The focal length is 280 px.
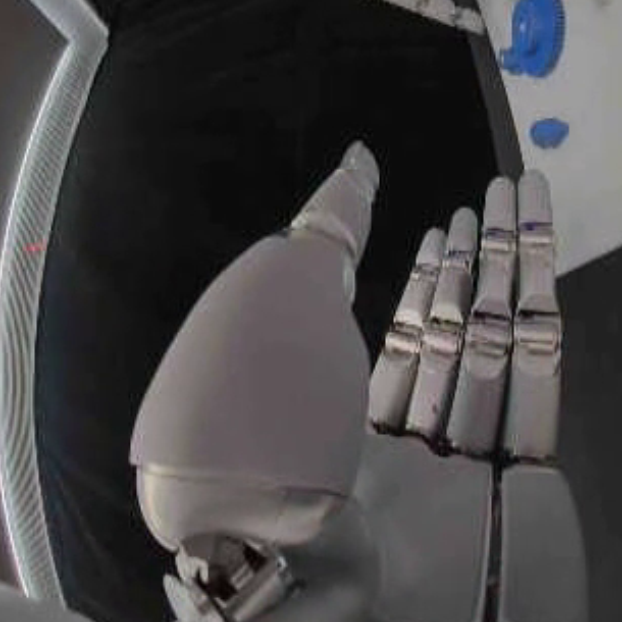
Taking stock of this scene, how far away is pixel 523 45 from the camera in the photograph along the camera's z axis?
0.396 feet

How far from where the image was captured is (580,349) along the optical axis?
0.135m

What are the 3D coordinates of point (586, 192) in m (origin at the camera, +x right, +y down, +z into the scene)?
(0.170, -0.054, 0.110)

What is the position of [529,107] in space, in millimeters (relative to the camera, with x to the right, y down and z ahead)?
(181, -134, 159)

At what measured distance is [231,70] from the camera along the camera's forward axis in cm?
83.7

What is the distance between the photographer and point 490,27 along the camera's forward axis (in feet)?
0.631

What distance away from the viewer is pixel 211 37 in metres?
0.904

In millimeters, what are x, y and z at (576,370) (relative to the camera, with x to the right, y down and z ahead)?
(186, 41, 140)

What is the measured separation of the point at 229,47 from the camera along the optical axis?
0.864 meters

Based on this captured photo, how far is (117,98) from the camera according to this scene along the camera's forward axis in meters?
1.003

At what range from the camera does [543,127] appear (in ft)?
0.414

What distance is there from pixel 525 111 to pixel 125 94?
1505mm

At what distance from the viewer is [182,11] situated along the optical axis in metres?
1.001
